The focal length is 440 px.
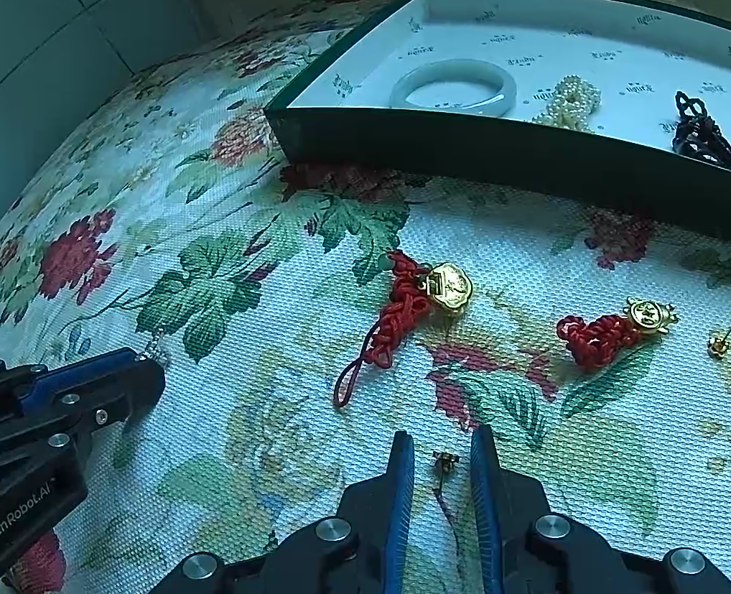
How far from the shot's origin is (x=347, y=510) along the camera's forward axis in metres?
0.080

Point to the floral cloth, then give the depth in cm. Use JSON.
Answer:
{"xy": [654, 501], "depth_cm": 9.5}

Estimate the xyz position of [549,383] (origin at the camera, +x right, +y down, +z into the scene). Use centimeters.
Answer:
(5.6, 2.6, 12.5)

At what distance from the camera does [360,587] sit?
0.060 metres

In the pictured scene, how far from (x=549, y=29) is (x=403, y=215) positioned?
216mm

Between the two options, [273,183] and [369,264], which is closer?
[369,264]

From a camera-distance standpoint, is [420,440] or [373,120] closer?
[420,440]

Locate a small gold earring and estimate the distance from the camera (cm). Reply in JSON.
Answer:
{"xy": [444, 462], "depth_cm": 12.0}

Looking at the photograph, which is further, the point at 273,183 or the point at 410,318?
the point at 273,183

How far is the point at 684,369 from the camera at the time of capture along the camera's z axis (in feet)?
0.370

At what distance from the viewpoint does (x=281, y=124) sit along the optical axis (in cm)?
20.6

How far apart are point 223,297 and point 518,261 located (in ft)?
0.401

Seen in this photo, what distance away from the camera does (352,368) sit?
0.487 feet

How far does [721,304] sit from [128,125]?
1.553ft

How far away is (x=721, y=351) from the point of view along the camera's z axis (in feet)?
0.359

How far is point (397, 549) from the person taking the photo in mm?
70

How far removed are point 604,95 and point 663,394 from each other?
0.175 metres

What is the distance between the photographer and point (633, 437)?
0.352 feet

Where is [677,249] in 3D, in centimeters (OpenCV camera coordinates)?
(11.8, -2.1, 13.8)
